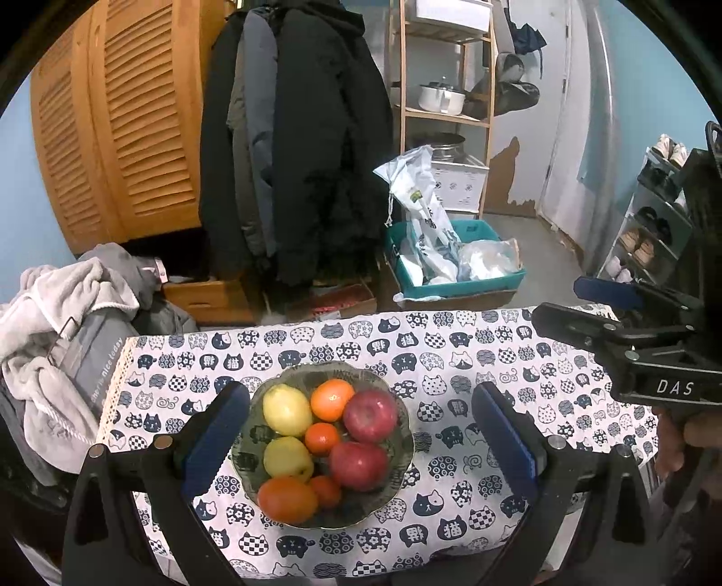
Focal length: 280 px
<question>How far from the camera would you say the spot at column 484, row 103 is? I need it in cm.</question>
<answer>64.5 cm</answer>
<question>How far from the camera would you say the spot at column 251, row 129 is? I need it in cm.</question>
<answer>44.6 cm</answer>
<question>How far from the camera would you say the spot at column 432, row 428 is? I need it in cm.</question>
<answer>34.7 cm</answer>
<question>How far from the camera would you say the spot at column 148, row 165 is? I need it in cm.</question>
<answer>50.6 cm</answer>
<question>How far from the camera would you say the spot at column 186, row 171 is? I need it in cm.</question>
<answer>54.6 cm</answer>
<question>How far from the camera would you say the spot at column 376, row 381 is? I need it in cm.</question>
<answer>38.0 cm</answer>
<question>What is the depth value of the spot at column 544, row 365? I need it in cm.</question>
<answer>44.2 cm</answer>
